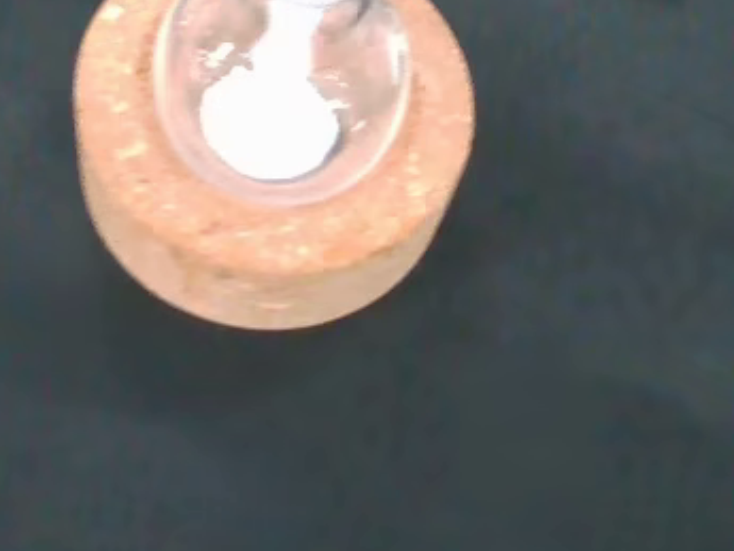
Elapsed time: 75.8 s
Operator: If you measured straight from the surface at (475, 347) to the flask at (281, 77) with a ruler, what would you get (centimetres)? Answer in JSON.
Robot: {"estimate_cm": 7.1}
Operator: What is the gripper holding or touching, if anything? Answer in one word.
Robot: Nothing
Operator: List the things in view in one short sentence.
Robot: A clear, rounded glass-like vessel, a cork-coloured ring and a dark surface are in view.
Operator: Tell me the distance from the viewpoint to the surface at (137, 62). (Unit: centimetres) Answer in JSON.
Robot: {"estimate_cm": 25.4}
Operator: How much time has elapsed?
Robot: 75.8 seconds
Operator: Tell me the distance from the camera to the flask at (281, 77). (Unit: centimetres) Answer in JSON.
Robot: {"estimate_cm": 24.7}
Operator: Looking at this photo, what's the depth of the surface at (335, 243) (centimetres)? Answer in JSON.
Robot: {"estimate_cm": 24.8}
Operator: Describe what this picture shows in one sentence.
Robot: A clear, rounded vessel with something bright white showing in it sits in a thick tan ring on a dark surface, partly cut off by the top of the picture.
